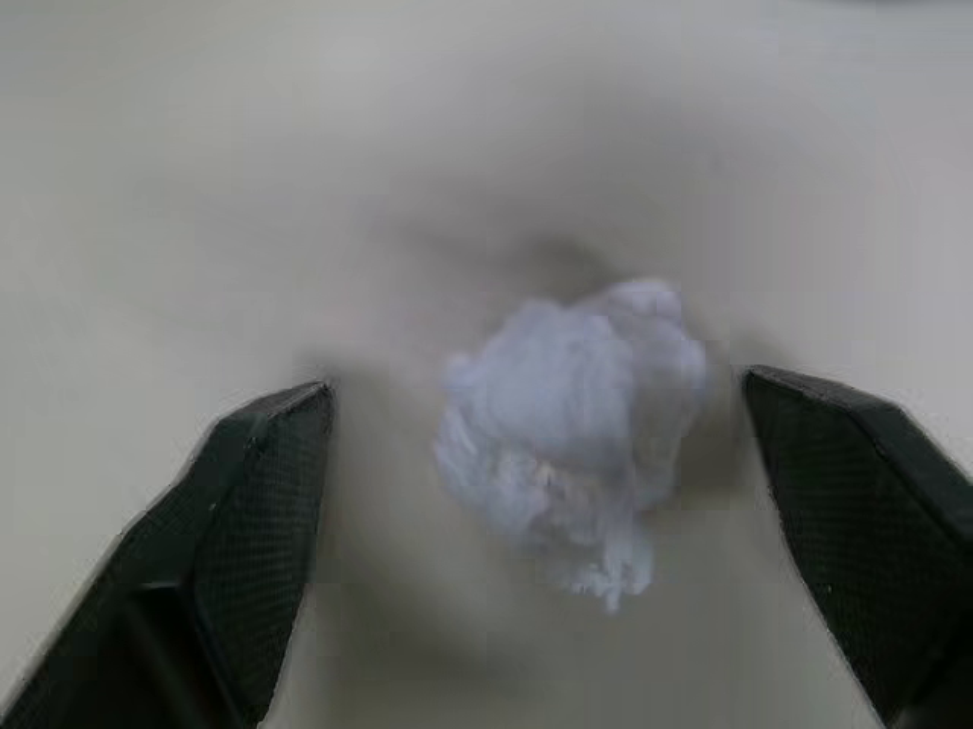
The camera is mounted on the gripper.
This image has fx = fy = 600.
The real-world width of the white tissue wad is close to 3.8 cm.
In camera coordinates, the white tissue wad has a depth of 9.0 cm.
